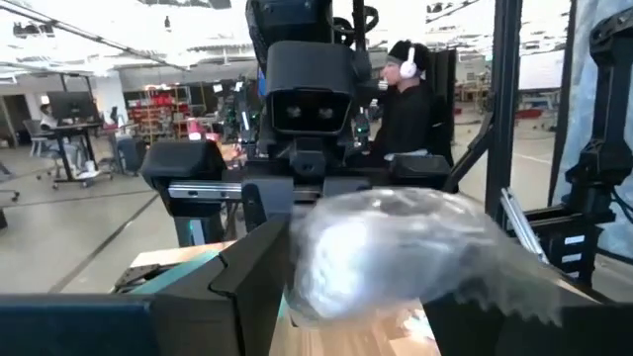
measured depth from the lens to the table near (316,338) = 0.4 m.
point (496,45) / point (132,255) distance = 3.0 m.
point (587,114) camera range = 1.9 m.
